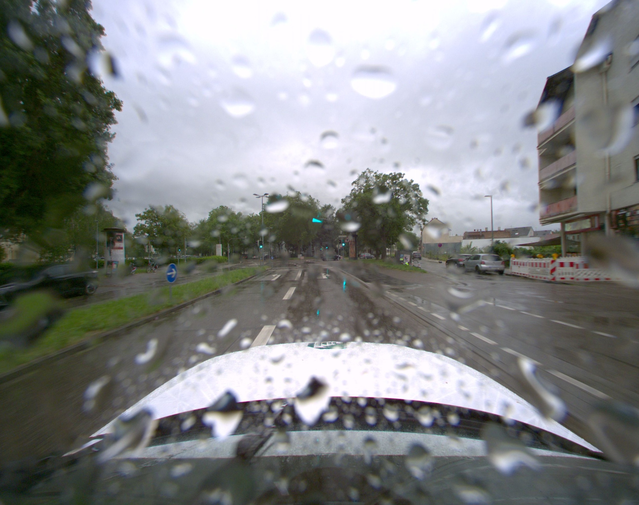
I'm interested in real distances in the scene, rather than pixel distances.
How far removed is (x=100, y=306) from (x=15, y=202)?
523 inches

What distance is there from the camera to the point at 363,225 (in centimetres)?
3687

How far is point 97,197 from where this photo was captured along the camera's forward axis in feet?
45.4

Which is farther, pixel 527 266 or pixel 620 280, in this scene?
pixel 527 266

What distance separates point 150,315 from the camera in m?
6.15

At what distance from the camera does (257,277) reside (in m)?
18.7

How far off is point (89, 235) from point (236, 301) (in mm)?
46547

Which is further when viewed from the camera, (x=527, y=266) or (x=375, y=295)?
(x=527, y=266)

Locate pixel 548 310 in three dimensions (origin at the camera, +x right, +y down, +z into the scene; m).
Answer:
(5.40, 1.40, 5.75)

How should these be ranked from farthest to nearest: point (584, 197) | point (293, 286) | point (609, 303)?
point (584, 197)
point (293, 286)
point (609, 303)

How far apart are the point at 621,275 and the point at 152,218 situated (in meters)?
52.1

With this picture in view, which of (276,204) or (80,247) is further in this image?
(276,204)

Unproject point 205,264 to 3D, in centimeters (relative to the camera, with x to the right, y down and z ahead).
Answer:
(-384, 43, 777)

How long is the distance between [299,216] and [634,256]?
197 feet

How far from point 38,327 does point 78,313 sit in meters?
1.21

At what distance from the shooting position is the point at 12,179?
11.3 meters

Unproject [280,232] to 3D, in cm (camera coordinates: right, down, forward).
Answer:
(-1235, -533, 6789)

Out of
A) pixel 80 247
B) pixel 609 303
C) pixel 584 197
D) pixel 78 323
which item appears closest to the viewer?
pixel 78 323

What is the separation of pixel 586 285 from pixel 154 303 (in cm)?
1717

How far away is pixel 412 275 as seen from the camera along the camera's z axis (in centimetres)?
1450

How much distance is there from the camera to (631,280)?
11.2m

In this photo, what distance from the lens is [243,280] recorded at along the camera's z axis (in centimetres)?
1453

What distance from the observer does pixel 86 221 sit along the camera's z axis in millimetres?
36412
